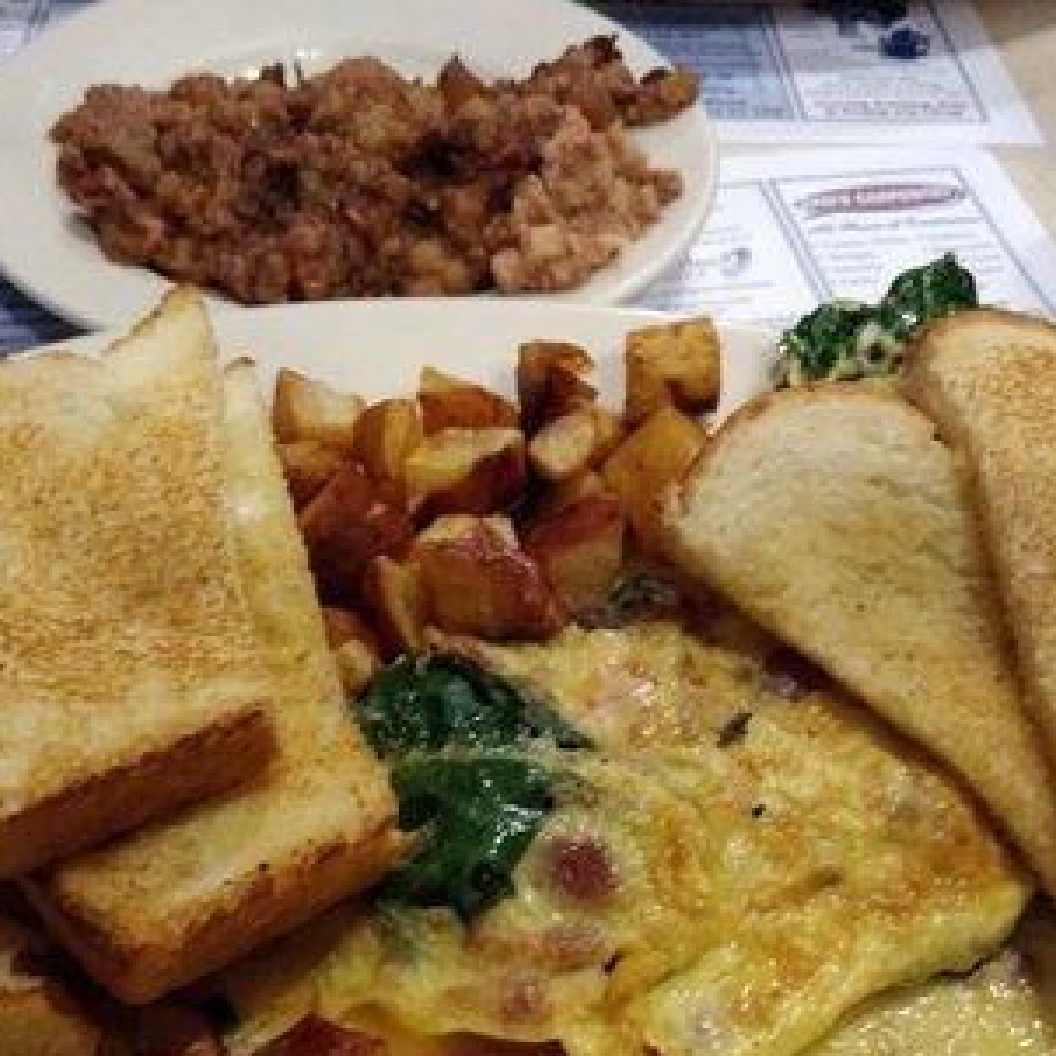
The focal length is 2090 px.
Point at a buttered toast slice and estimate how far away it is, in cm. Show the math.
Position in the image: (267, 819)
Edge pixels: (162, 994), (246, 365)
Size in the image = sqrt((246 - 162)^2 + (994 - 365)^2) = 635 px
Real size: about 8.9 cm
Distance = focal length * real size / size in the image = 2090 * 8.9 / 635 = 29.3 cm
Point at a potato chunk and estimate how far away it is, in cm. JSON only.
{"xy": [12, 1015], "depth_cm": 27.4}
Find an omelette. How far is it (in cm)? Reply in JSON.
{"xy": [669, 1008], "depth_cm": 30.1}
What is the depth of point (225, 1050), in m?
0.29
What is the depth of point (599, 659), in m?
0.34
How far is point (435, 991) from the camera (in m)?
0.30
